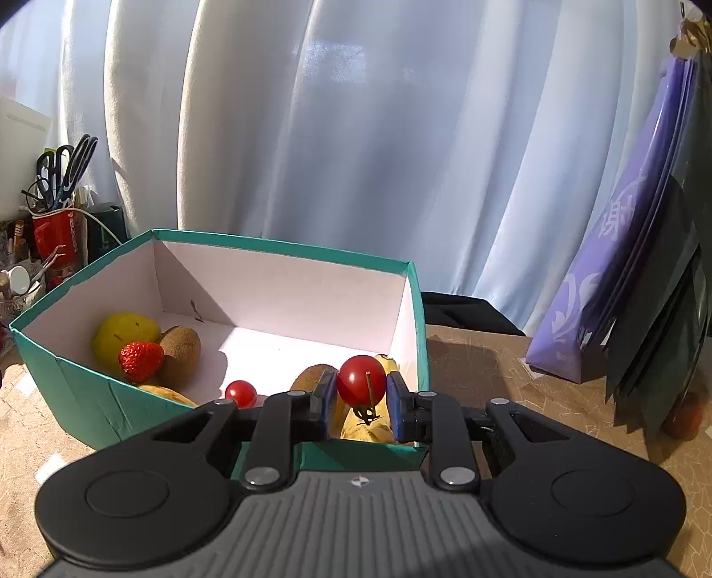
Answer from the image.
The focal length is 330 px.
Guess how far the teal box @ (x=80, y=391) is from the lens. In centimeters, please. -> 13.9 centimeters.
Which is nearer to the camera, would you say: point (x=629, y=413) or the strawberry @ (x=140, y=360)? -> The strawberry @ (x=140, y=360).
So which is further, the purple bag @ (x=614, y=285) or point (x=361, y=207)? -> Point (x=361, y=207).
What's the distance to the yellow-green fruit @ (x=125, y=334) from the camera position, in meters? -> 0.238 meters.
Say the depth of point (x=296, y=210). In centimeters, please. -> 45.3 centimeters.
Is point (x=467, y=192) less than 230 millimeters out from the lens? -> No.
